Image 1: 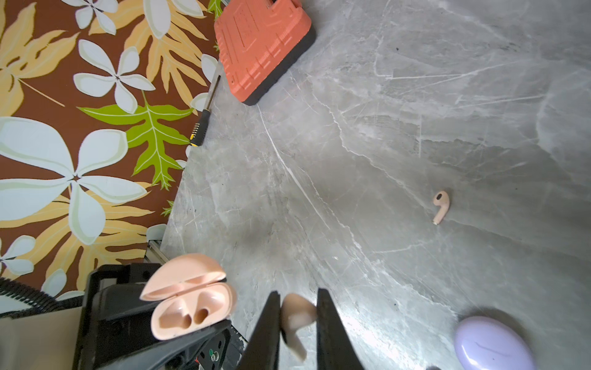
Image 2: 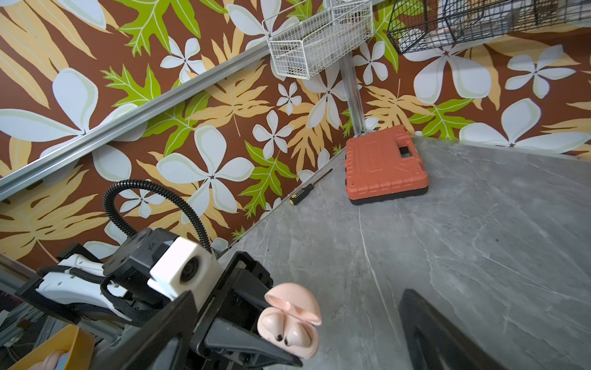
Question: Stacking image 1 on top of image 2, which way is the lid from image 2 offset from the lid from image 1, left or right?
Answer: right

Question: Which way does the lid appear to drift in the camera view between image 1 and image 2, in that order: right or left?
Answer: right

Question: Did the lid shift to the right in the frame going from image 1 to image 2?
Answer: yes

